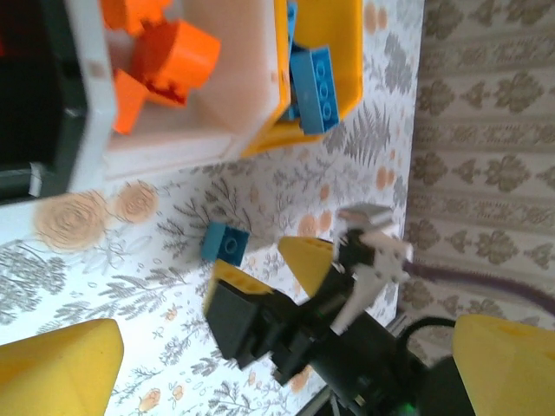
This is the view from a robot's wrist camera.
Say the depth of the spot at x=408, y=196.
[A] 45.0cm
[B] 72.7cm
[B]

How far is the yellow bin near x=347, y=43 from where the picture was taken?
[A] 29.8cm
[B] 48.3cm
[A]

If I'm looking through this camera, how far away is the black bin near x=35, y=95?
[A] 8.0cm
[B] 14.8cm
[B]

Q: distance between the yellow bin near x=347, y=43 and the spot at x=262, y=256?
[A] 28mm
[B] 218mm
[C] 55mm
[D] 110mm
[B]

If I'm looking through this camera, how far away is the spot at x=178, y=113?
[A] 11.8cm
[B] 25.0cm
[B]

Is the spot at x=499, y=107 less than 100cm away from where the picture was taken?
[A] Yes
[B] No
[A]

